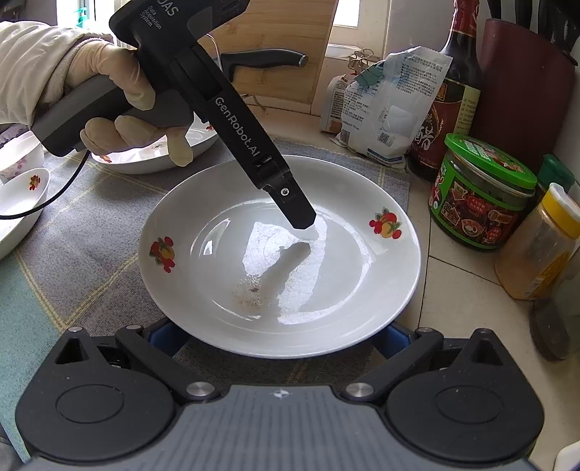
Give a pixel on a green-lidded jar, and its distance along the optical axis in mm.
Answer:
(482, 196), 171 mm

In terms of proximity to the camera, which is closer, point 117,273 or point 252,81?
point 117,273

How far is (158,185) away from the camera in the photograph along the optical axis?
252 millimetres

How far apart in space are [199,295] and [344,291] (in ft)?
0.265

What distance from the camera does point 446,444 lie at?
34 millimetres

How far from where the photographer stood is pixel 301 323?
0.136 metres

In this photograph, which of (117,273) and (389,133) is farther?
(389,133)

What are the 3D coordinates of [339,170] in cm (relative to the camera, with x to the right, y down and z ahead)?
(4.3, -5.7, 18.8)

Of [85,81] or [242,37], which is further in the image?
[242,37]

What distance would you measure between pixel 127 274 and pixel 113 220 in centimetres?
7.3

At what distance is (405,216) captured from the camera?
0.156 m

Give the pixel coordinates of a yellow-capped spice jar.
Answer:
(543, 246)

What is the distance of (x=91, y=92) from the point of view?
0.125 m

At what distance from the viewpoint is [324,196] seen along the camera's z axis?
193 millimetres

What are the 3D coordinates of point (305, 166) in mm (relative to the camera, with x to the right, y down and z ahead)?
(18, -61, 193)

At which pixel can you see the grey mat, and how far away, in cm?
(90,232), 20.3 cm

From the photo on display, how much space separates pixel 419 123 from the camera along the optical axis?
0.237m

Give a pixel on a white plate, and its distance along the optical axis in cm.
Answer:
[326, 290], 15.1 cm

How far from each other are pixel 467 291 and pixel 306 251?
0.133m

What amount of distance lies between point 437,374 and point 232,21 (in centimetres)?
46.0

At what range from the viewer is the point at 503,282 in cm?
17.3
